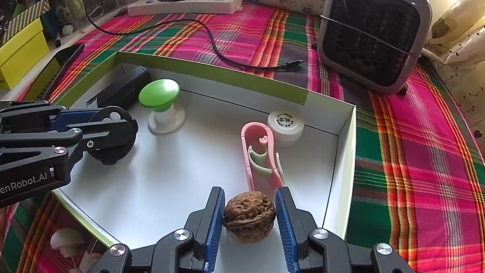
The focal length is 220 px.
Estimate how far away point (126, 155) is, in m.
0.15
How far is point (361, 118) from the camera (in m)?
0.19
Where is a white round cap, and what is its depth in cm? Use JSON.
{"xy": [287, 126], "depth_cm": 14.8}
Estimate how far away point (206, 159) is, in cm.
15.0
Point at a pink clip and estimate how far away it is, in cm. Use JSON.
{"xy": [254, 133], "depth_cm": 14.8}
